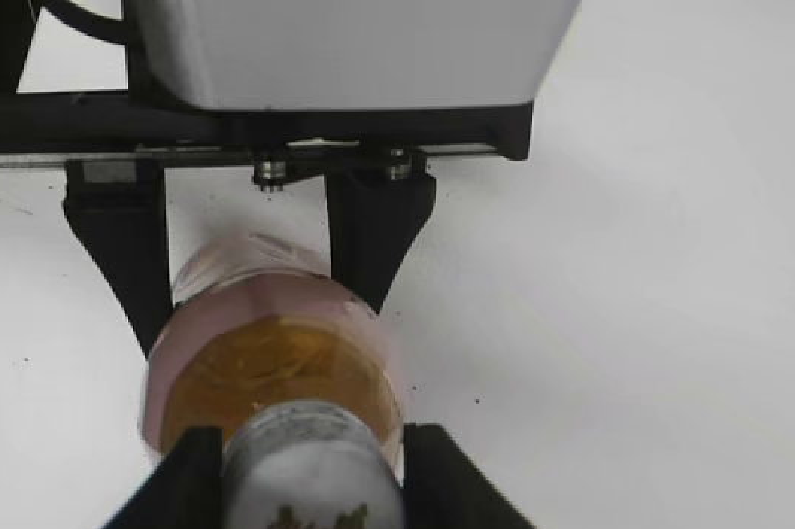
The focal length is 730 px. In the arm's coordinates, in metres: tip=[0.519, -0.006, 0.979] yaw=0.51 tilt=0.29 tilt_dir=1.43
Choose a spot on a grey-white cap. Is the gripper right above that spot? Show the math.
Grey-white cap: pixel (313, 525)
Where the gripper would land: (316, 483)
Error right in the picture ≈ -0.003 m
Error up in the picture ≈ 0.001 m
Picture right, in the arm's axes = (cos(yaw), sin(yaw)) = (cos(0.51), sin(0.51)) = (0.873, 0.488)
Picture up, in the arm's axes = (-sin(yaw), cos(yaw)) = (-0.488, 0.873)
Move = error right × picture right + error up × picture up = -0.003 × (0.873, 0.488) + 0.001 × (-0.488, 0.873) = (-0.003, -0.001) m
New position = tip + move = (0.519, -0.006) + (-0.003, -0.001) = (0.516, -0.007) m
Distance to move = √((-0.003)² + (-0.001)²) = 0.003 m
Lined up (within 0.02 m)? 0.003 < 0.02, so yes
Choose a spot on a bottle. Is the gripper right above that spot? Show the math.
Bottle: pixel (273, 365)
Where the gripper would land: (316, 483)
Error right in the picture ≈ -0.002 m
Error up in the picture ≈ 0.014 m
Picture right, in the arm's axes = (cos(yaw), sin(yaw)) = (cos(0.51), sin(0.51)) = (0.873, 0.488)
Picture up, in the arm's axes = (-sin(yaw), cos(yaw)) = (-0.488, 0.873)
Move = error right × picture right + error up × picture up = -0.002 × (0.873, 0.488) + 0.014 × (-0.488, 0.873) = (-0.009, 0.011) m
New position = tip + move = (0.519, -0.006) + (-0.009, 0.011) = (0.510, 0.005) m
Distance to move = √((-0.009)² + 0.011²) = 0.014 m
Lined up (within 0.02 m)? 0.014 < 0.02, so yes
